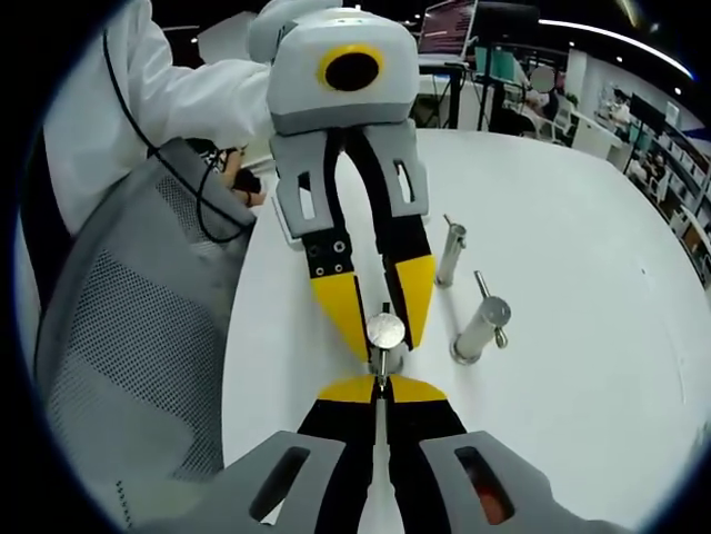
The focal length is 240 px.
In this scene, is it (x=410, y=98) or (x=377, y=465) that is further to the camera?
(x=377, y=465)

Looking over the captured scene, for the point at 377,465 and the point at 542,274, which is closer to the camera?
the point at 377,465

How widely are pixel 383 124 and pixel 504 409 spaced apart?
209 millimetres

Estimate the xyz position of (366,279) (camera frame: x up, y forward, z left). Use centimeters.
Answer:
(-0.5, 21.7, 0.3)

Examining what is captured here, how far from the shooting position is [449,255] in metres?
0.175

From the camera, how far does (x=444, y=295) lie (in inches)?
7.90

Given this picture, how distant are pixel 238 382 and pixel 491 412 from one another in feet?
0.649

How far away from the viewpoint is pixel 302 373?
0.166 metres

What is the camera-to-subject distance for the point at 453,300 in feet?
0.645

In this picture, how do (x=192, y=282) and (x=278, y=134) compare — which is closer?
(x=278, y=134)

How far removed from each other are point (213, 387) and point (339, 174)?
0.332 meters

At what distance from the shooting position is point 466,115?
4.937 feet

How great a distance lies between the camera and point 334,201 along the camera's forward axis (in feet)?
0.385

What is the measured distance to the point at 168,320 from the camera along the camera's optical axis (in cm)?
16.1

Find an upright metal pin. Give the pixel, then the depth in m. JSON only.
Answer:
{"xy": [386, 329], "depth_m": 0.116}

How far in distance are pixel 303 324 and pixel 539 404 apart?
0.207 metres

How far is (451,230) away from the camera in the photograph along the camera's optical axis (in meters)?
0.161

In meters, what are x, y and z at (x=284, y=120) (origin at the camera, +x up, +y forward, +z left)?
(0.075, 0.094, 0.041)
